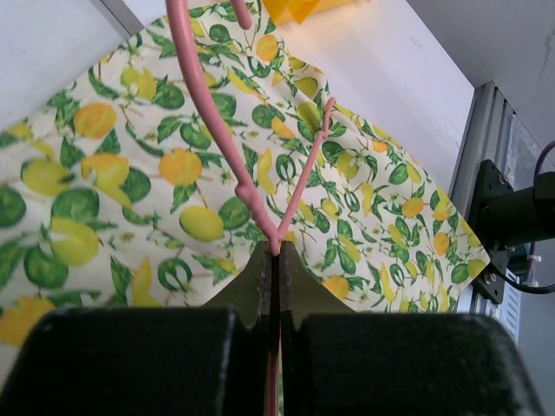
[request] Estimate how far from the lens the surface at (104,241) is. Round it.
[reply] 7 in
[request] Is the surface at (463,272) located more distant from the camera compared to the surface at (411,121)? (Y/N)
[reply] N
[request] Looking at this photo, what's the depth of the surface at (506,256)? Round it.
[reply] 16 in
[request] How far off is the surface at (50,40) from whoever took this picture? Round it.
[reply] 8 in
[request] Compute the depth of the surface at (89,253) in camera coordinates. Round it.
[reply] 7 in
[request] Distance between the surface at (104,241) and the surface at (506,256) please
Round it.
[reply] 17 in
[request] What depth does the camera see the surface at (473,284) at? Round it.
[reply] 14 in
